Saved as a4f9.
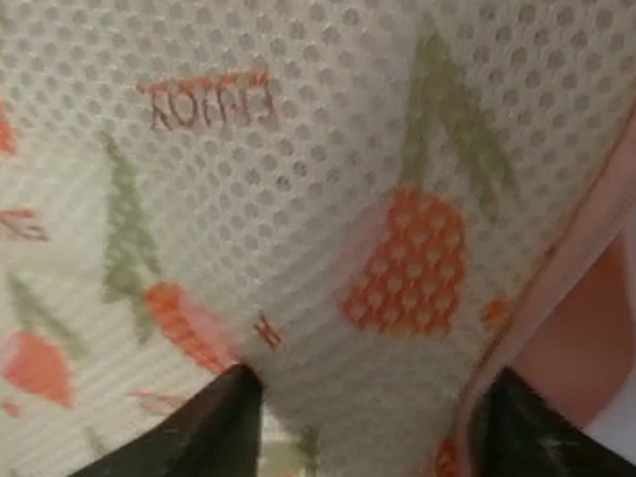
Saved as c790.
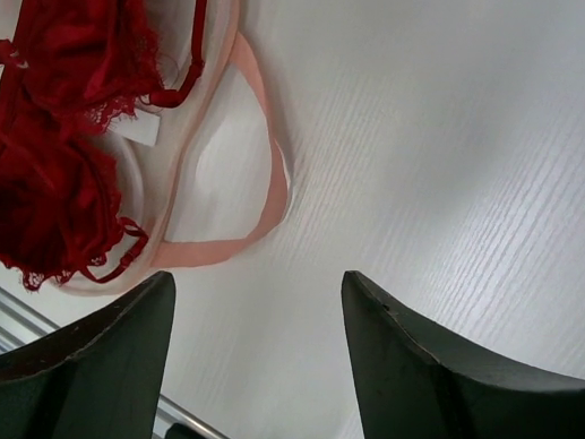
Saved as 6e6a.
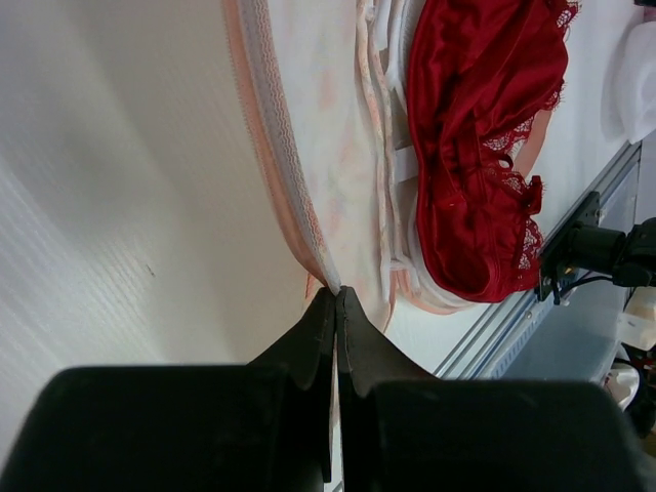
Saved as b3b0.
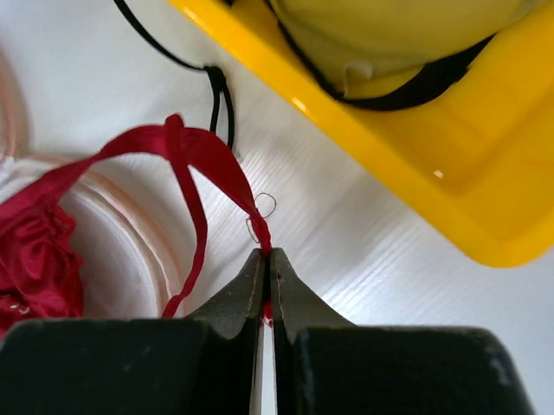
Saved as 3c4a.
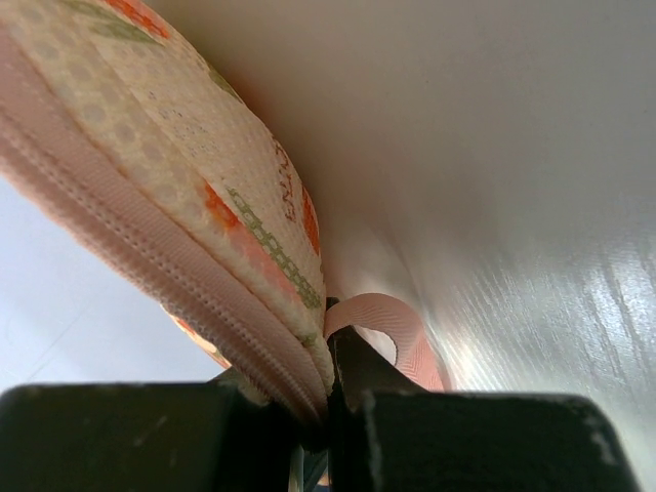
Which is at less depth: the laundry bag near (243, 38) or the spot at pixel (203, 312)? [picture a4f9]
laundry bag near (243, 38)

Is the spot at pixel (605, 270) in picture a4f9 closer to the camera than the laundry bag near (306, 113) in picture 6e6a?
Yes.

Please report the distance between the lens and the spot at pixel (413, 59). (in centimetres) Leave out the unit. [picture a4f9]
10.0

